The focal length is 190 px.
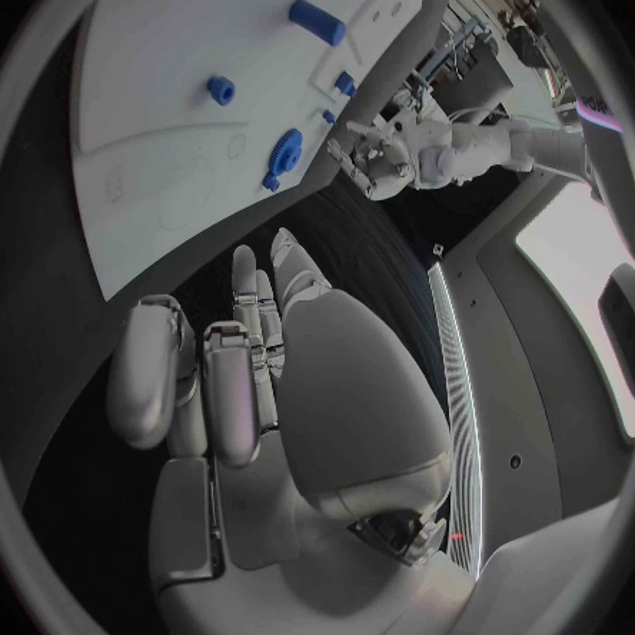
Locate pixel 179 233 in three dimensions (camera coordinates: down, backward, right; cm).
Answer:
(-6.5, -15.2, -13.5)

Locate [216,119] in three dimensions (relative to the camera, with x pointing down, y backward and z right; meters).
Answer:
(-0.125, -0.106, -0.078)

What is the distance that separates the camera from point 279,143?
19.6cm

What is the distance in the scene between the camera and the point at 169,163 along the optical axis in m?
0.097

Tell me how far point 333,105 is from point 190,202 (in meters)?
0.251

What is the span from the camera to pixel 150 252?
12.9 centimetres

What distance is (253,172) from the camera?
19.8 centimetres

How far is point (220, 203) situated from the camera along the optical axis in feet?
0.601

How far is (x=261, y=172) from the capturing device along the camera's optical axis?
0.211 m

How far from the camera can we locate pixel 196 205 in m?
0.151

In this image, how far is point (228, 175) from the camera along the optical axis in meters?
0.164

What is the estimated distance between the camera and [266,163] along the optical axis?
0.684 feet

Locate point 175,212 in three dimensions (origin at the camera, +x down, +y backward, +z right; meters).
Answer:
(-0.074, -0.131, -0.126)
